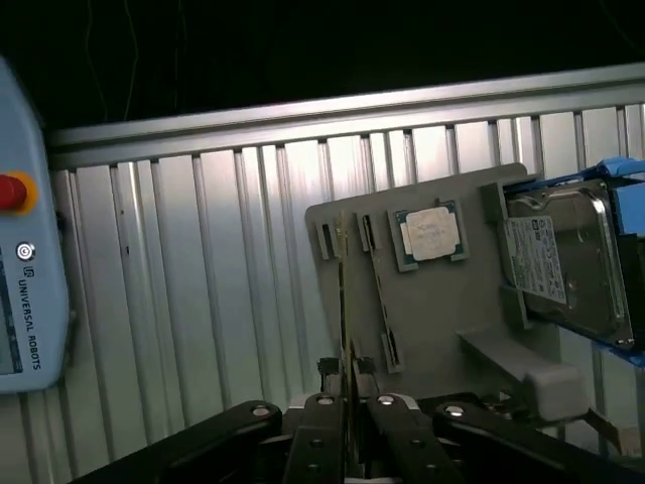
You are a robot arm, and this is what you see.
the surface at [265, 443] depth estimate	9.5 centimetres
direct distance the tray seen at [444, 315]–the surface at [109, 251]	32.4 centimetres
distance the surface at [265, 443] to the surface at [117, 443]	36.9 centimetres
